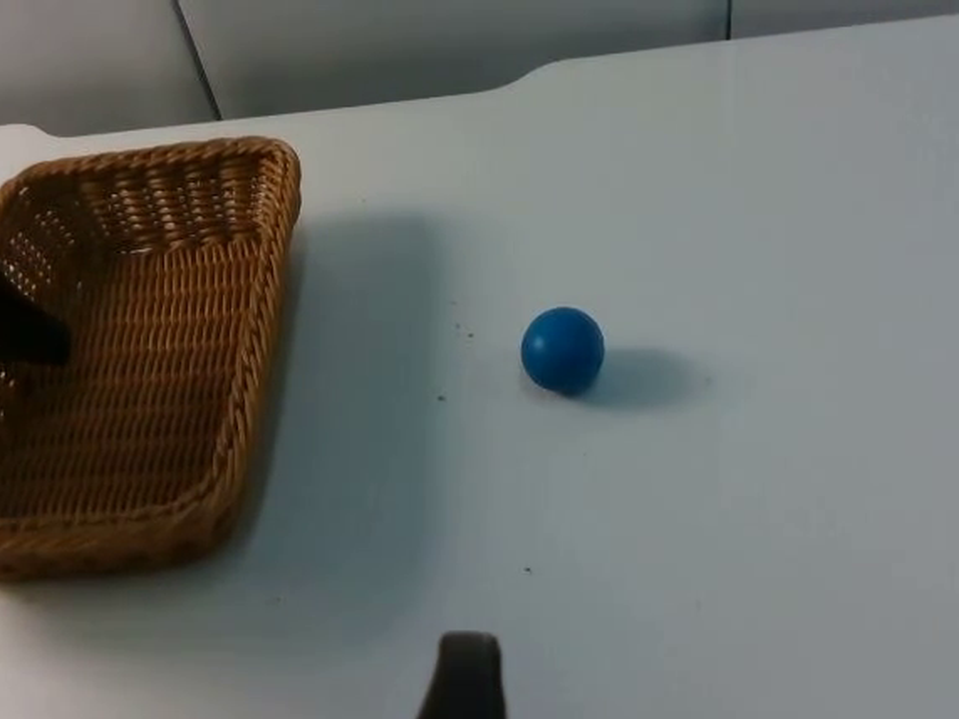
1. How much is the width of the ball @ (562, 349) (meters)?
~0.041 meters
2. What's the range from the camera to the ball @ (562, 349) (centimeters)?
~50.9 centimeters
